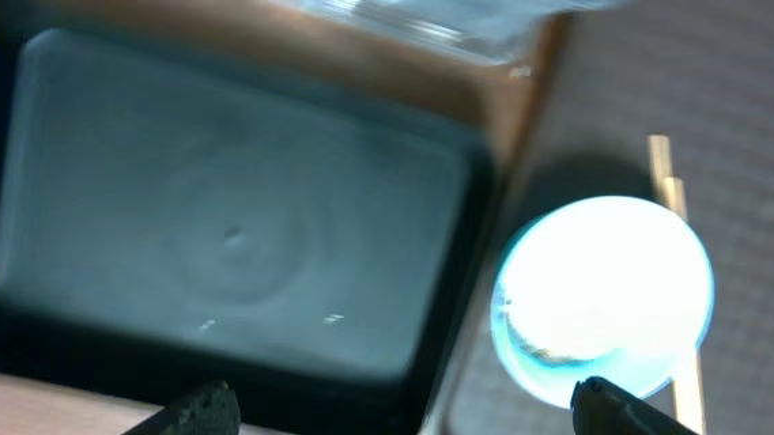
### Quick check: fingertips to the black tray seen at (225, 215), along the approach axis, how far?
166 mm

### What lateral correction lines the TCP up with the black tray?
102 mm to the left

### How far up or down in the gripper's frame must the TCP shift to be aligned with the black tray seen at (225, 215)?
25 mm down

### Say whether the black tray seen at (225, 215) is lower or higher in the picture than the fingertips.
higher

